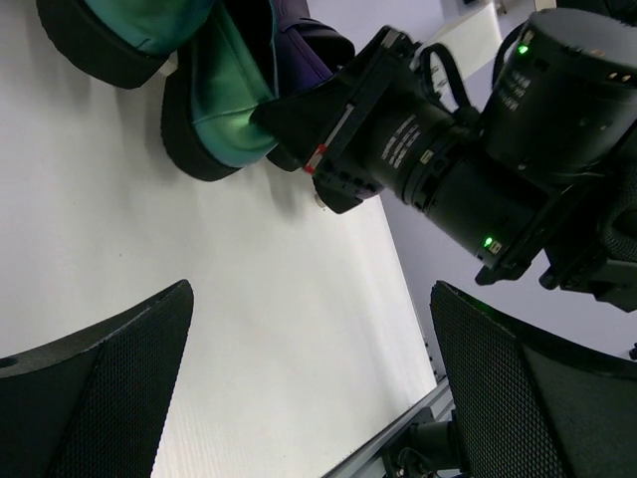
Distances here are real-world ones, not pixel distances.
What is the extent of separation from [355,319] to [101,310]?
0.377 m

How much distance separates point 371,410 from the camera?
0.525 meters

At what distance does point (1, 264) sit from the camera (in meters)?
0.230

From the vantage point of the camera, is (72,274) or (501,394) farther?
(72,274)

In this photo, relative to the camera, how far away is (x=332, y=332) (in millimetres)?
512

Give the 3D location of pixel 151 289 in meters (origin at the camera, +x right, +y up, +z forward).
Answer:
(-0.133, -0.038, 0.309)

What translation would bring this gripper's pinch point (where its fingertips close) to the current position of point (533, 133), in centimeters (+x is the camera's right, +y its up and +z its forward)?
(9.3, 6.3, 1.3)

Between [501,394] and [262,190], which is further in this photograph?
[262,190]

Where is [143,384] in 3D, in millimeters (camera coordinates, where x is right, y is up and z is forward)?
(-48, -39, 106)

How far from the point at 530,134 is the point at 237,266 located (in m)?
0.303

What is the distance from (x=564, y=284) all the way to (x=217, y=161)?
0.267 m

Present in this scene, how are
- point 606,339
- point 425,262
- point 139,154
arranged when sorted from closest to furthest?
point 139,154 → point 606,339 → point 425,262

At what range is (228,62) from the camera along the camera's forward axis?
0.971ft

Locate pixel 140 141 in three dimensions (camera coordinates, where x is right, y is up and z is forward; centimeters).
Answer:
(-16.2, 9.0, 35.1)

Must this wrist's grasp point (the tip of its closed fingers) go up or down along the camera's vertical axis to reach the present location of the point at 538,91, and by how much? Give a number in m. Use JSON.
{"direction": "up", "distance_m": 0.078}

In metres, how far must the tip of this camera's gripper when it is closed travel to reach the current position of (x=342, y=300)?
0.423

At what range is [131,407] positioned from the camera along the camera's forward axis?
99 millimetres

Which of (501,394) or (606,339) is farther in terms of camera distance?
(606,339)

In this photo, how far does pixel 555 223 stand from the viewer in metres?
0.192

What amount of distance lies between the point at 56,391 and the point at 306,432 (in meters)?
0.374

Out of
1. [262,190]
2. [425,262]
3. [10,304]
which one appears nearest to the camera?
[10,304]

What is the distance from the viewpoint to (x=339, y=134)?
0.232m

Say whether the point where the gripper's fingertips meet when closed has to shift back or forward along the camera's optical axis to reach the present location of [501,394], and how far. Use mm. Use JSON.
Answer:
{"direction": "back", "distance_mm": 55}

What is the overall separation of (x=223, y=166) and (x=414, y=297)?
67.4 centimetres

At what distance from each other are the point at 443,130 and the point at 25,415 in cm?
20.8

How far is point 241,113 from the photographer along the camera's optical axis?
0.986ft

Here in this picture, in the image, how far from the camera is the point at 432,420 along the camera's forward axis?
65.2 centimetres
